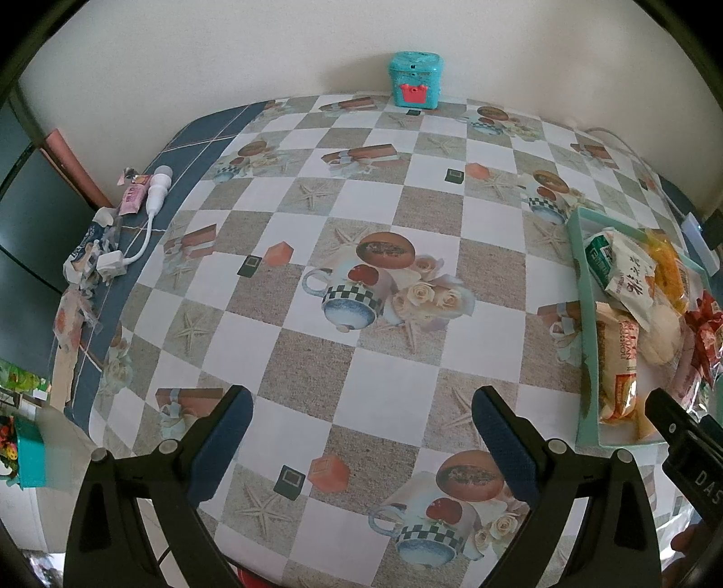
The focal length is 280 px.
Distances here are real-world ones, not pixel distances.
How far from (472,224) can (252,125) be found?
0.429m

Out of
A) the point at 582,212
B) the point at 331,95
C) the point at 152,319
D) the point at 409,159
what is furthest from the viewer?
the point at 331,95

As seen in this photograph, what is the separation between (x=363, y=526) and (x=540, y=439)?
15.5 centimetres

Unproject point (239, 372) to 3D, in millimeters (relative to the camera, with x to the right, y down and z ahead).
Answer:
(-103, 52, 216)

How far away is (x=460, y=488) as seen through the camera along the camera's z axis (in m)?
0.159

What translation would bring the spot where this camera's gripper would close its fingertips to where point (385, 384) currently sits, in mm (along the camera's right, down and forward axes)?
(19, 19, 68)

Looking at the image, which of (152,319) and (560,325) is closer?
(560,325)

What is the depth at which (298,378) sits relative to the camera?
0.208 m

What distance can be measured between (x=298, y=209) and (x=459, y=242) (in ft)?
0.562

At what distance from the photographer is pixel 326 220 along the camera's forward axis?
10.59 inches

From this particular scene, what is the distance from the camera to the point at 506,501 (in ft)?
0.484

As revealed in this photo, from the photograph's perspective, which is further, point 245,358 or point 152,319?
point 152,319

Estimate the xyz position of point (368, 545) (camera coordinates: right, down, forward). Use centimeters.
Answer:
(0.6, 17.0, 14.8)

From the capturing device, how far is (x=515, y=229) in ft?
0.778

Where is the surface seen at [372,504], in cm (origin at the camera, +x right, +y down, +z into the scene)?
(0.8, 13.7, 16.3)

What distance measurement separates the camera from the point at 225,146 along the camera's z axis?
38.2 cm

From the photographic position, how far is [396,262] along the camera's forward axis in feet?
0.784

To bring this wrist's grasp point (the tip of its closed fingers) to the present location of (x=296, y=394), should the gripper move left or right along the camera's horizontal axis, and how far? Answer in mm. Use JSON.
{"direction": "left", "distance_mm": 49}

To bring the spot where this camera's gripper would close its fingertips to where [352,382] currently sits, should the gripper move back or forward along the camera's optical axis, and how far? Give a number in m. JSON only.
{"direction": "forward", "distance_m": 0.072}

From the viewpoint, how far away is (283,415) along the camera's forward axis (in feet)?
0.647

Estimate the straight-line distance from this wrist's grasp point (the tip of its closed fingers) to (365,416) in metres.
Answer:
0.073

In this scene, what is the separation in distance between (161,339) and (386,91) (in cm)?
52.5

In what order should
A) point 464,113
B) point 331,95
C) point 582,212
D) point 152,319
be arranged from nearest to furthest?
point 582,212 → point 152,319 → point 464,113 → point 331,95

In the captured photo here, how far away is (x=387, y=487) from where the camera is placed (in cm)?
16.7

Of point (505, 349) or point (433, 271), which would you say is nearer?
point (505, 349)

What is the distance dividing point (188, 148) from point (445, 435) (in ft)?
2.097
